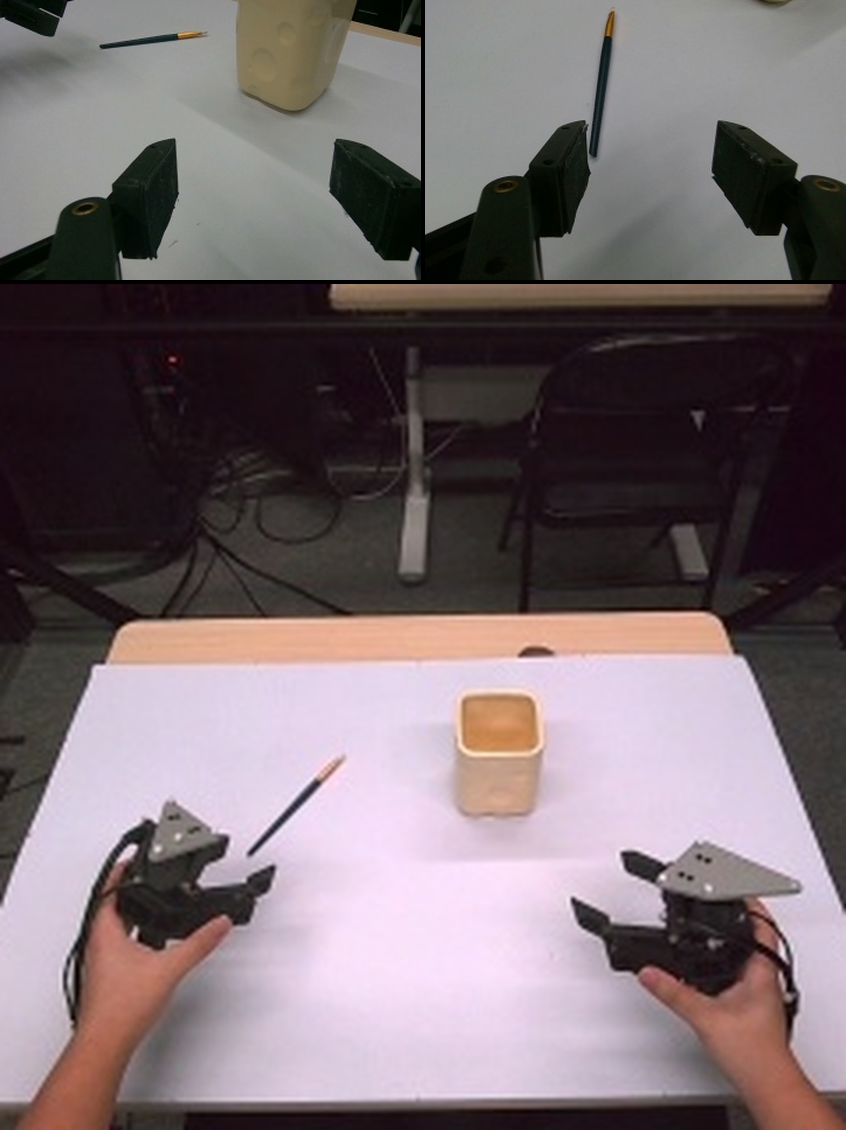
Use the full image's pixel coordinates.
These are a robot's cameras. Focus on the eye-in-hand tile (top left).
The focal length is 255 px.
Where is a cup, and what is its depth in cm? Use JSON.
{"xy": [289, 49], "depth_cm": 19.5}
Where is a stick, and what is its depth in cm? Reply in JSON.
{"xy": [151, 39], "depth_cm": 36.8}
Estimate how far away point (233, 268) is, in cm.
14.7
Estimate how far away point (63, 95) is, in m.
0.28
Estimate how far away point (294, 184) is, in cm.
18.7
